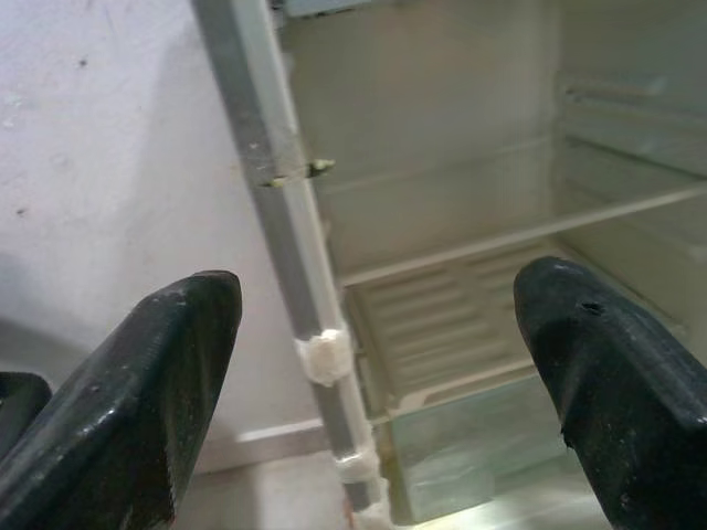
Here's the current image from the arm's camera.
Less than 100 centimeters between the lens and pixel 160,38? Write 1 for yes and 0 for no. Answer: 1
How much distance separates the camera from pixel 568,191? Answer: ~64.0 centimeters
Find the depth of pixel 640,359. Answer: ~6.3 centimeters
